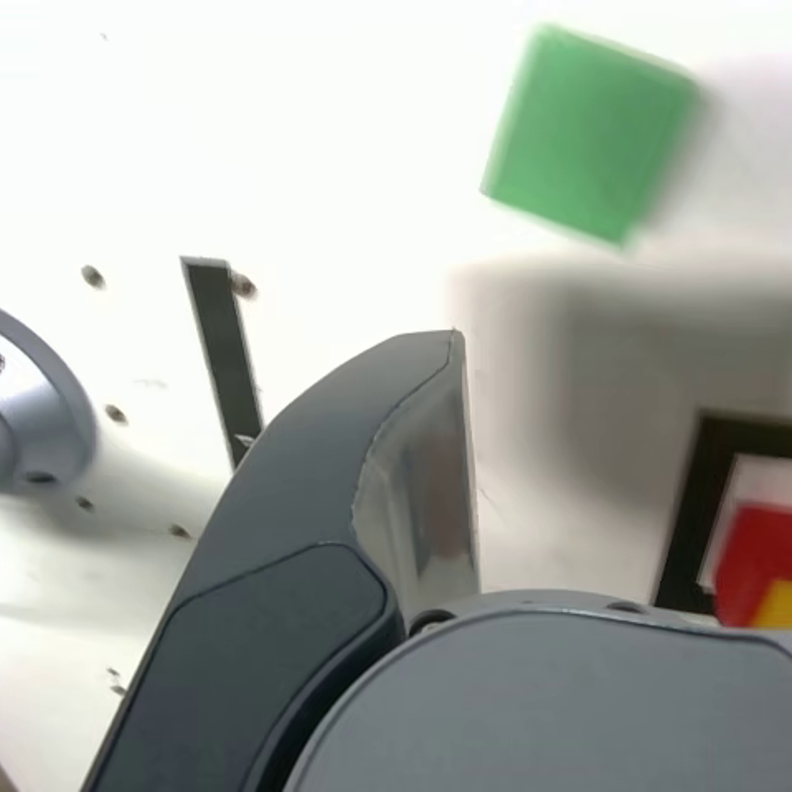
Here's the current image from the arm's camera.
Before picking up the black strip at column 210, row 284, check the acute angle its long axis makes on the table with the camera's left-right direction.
86 deg
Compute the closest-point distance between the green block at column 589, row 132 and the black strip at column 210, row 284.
11 cm
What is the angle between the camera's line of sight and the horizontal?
54 deg
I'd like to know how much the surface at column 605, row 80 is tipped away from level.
5 deg
